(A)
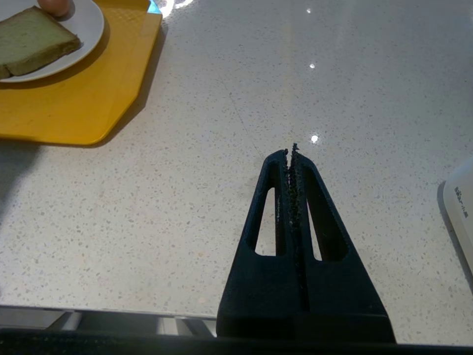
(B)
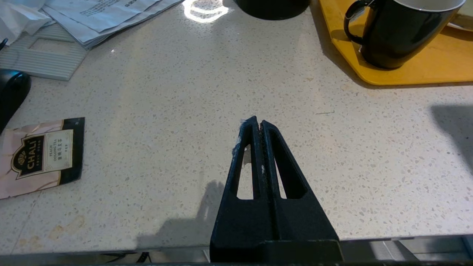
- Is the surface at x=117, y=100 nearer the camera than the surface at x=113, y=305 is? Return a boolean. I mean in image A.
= false
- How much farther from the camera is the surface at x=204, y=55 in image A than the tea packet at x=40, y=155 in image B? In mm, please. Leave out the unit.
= 171
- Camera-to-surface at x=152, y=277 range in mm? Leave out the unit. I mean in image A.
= 320
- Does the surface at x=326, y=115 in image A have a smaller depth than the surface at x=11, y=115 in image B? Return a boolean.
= false
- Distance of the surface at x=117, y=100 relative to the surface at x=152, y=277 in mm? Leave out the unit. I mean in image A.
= 228
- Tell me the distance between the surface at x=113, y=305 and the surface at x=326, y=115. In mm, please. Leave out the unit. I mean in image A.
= 330
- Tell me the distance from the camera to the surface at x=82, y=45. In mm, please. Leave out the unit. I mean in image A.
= 453
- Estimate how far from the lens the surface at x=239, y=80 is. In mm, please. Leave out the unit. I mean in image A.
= 433
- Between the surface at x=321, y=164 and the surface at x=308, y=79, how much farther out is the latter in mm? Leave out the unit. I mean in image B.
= 66
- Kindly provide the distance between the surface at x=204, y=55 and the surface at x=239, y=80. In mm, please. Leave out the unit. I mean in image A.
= 67
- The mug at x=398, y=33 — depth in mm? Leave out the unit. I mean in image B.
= 281
